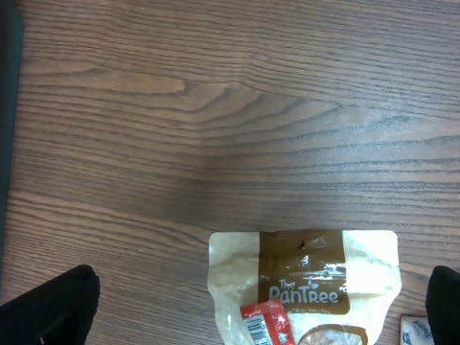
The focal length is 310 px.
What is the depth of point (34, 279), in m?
0.294
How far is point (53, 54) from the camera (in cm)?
27.8
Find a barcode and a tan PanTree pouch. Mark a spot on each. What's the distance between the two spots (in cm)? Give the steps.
Barcode: pixel (254, 322), depth ~ 23.9 cm
Tan PanTree pouch: pixel (327, 271), depth ~ 24.7 cm
Offset across the image ~ 6.8 cm
Depth offset = 24.7 - 23.9 = 0.8 cm
Straight-line distance = sqrt(offset across the image**2 + depth offset**2) = sqrt(6.8**2 + 0.8**2) = 6.8 cm
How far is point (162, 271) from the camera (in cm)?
27.9
